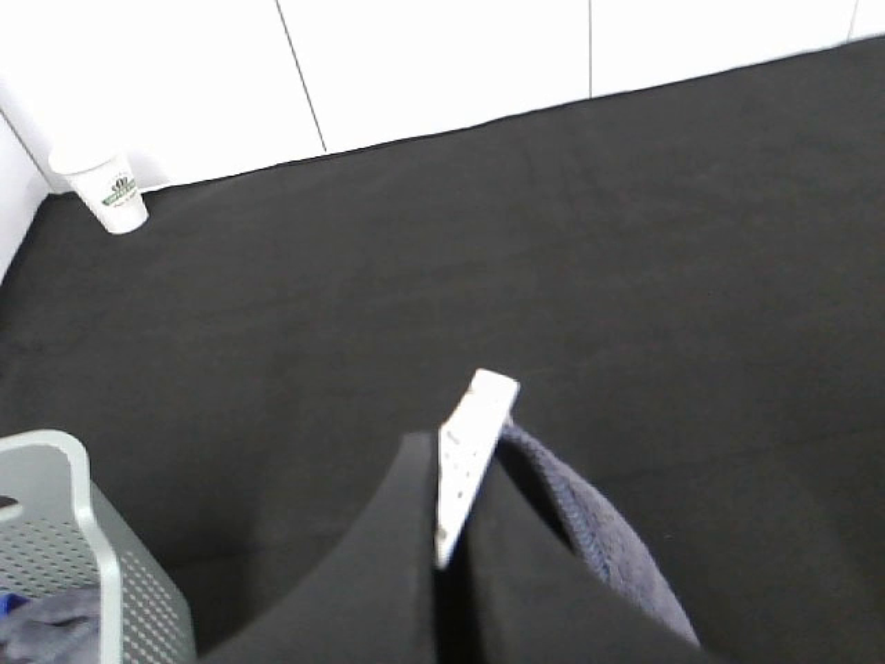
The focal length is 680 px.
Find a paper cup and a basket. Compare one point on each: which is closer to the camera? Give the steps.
Paper cup: pixel (97, 172), depth ≈ 85.4 cm
Basket: pixel (65, 540), depth ≈ 48.1 cm
Comparison: 48.1 < 85.4
Closer to the camera: basket
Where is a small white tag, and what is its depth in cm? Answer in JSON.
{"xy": [468, 436], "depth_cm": 10.4}
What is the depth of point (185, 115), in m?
0.944
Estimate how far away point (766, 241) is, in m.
0.714
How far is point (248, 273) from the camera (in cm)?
82.1
